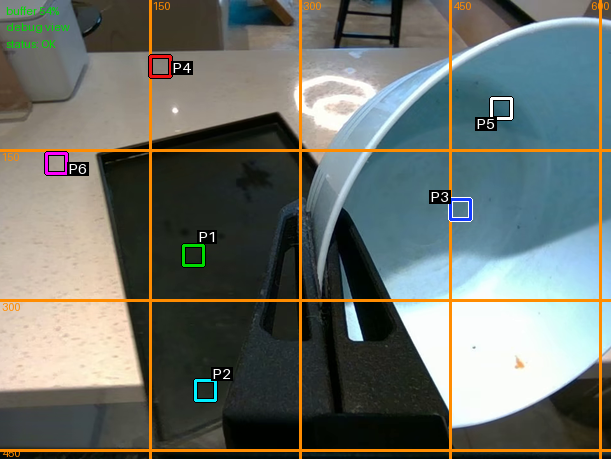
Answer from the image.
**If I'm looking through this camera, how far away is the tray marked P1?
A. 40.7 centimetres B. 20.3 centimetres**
A.

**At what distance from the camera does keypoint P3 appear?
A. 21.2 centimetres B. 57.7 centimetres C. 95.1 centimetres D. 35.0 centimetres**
A.

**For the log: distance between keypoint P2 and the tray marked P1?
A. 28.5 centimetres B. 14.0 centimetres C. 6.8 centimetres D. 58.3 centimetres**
B.

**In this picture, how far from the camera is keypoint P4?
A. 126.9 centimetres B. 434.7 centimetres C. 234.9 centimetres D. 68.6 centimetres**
D.

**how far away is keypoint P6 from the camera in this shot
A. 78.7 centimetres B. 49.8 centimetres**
B.

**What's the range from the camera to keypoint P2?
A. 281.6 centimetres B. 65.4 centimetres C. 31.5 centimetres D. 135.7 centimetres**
C.

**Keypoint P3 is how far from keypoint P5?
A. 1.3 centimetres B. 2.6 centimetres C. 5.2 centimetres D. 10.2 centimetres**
C.

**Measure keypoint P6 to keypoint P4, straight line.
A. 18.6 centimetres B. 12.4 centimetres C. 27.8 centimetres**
C.

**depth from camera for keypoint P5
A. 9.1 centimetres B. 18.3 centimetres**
B.

